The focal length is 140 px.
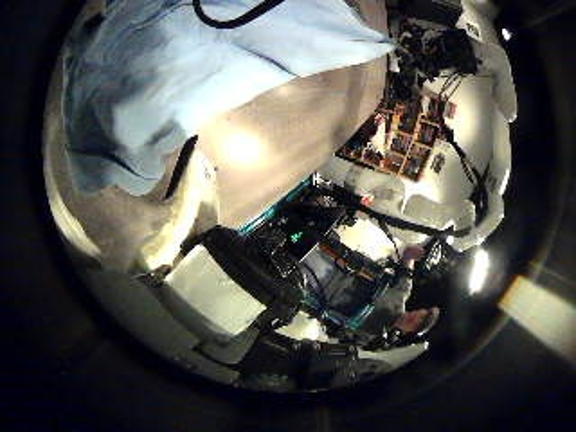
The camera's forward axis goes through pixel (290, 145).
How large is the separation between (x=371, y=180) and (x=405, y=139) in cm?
218.1

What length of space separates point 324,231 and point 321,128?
1.086ft

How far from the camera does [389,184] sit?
0.350 metres

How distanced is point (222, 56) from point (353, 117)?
1.341 feet

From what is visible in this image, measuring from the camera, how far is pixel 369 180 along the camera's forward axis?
0.386 meters

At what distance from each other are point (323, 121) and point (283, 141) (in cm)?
11.2

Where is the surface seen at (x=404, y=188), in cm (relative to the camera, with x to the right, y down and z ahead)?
(35.5, 13.2, 33.3)

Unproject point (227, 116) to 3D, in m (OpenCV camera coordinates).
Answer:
(-0.068, -0.032, 0.138)

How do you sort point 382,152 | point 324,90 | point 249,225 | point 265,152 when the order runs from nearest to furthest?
point 265,152 < point 324,90 < point 249,225 < point 382,152

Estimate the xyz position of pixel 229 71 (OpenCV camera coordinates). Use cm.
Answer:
(-4.9, -6.1, 9.6)

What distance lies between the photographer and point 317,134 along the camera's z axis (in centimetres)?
27.9

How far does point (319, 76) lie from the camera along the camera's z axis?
0.224m

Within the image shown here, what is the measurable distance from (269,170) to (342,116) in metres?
0.245

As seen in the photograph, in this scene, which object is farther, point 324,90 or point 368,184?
point 368,184

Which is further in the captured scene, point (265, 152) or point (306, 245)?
point (306, 245)

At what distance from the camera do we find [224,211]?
17.2 centimetres

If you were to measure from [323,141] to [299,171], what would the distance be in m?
0.089

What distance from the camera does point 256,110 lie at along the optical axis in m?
0.162

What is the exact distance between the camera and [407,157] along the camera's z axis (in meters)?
1.875

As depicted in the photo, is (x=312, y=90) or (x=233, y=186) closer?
(x=233, y=186)

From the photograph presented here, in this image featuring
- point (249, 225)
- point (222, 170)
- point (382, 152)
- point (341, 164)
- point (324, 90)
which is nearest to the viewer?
point (222, 170)

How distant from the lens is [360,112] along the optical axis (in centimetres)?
44.6

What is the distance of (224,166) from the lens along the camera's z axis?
0.154 metres
